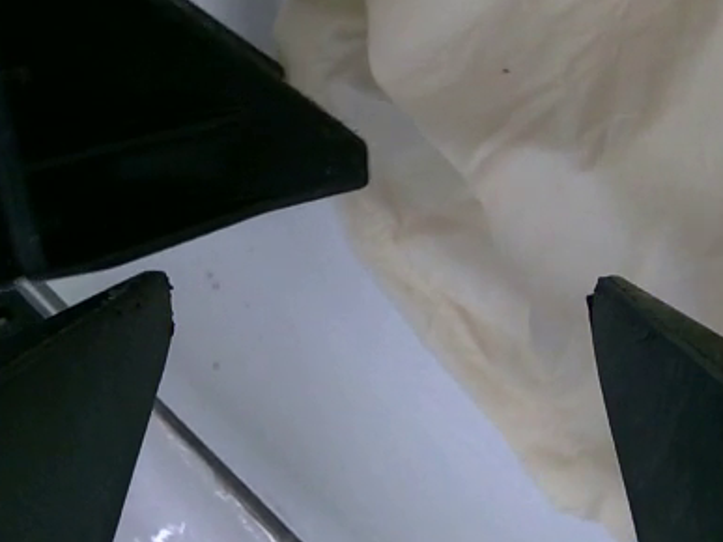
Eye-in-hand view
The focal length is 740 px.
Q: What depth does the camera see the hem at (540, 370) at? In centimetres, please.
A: The depth is 23.0 cm.
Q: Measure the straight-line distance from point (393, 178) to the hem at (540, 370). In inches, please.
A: I get 3.1 in.
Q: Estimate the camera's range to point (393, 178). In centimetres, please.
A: 24.4 cm or so.
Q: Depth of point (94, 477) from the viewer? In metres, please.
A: That's 0.120 m.
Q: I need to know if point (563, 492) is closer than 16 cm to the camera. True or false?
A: False.
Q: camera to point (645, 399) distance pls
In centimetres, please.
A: Close to 11.7 cm.
